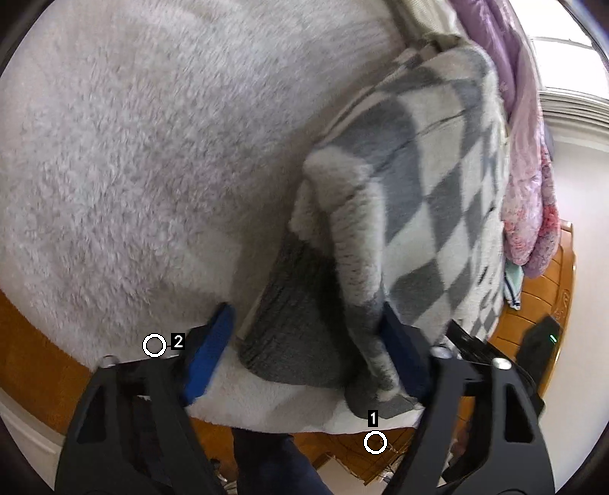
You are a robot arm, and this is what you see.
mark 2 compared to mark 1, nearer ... Mark 2
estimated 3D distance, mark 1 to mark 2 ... 1.341 m
